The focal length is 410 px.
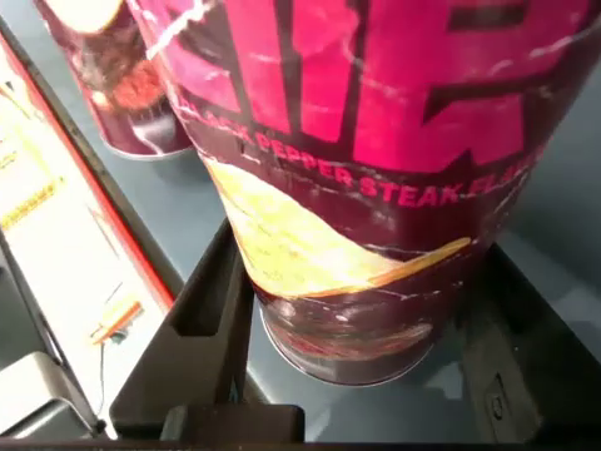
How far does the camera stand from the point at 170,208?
0.235 metres

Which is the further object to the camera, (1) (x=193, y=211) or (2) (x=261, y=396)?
(1) (x=193, y=211)

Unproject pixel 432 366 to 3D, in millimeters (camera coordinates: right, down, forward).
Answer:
(55, 58, 166)

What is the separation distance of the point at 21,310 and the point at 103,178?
0.218 metres

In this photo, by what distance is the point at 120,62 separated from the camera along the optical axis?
17.7cm

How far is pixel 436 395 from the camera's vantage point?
0.160 m

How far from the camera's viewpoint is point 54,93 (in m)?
0.312

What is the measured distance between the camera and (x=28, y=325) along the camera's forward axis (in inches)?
15.11

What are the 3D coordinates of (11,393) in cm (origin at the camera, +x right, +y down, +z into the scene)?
(-23.2, 13.6, 33.8)

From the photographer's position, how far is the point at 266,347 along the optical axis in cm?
18.5

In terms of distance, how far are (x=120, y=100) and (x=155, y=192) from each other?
66 mm

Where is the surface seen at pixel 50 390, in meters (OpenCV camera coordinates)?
(-0.201, 0.133, 0.337)

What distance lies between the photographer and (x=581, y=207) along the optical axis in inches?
7.37

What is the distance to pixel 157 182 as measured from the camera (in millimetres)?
247

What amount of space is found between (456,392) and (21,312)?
40.0cm

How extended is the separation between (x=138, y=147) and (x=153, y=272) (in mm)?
64

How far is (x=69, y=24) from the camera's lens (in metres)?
0.163

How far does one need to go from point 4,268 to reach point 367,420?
1.399 ft

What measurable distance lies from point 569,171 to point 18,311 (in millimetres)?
460
